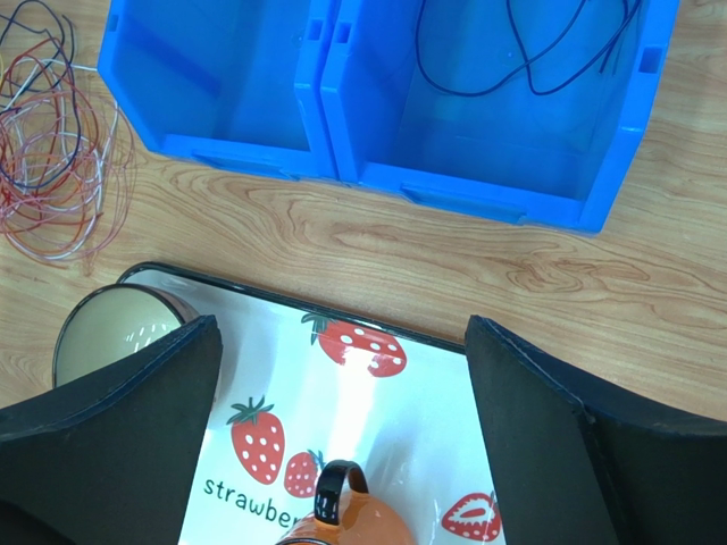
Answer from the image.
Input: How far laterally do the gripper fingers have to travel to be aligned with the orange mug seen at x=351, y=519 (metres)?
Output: 0.005 m right
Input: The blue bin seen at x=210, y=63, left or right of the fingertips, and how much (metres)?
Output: 0.105 m left
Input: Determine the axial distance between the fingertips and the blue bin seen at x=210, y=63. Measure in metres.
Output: 0.287 m
